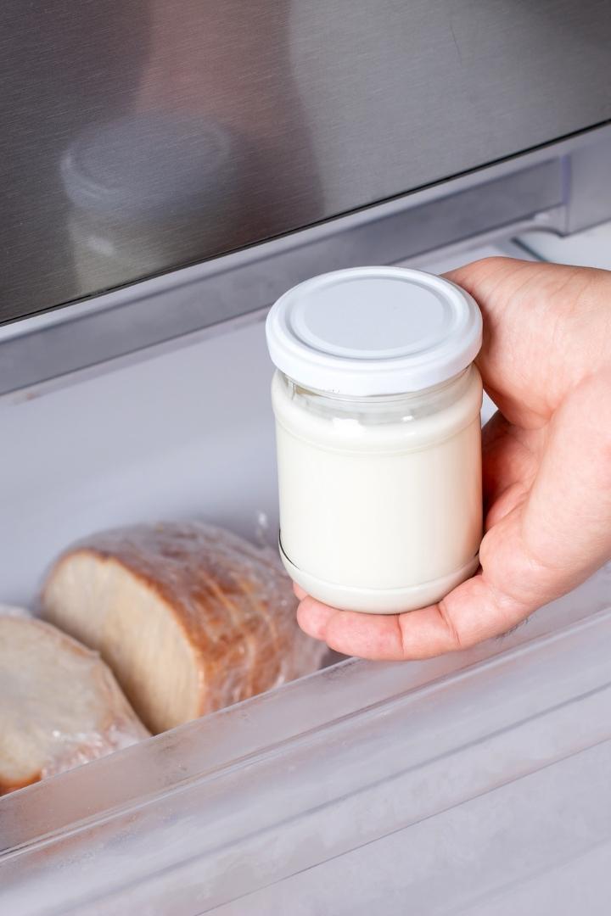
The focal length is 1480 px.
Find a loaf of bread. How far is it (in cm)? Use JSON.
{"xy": [182, 616], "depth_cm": 53.7}
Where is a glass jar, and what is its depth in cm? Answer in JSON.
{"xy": [377, 438], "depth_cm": 43.2}
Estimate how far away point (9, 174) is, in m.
0.478
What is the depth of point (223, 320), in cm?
58.5
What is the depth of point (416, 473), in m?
0.443
